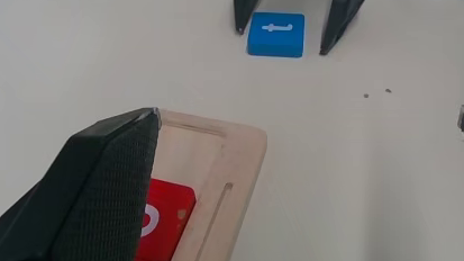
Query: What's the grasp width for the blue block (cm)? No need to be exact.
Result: ~3 cm
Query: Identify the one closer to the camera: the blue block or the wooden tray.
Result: the wooden tray
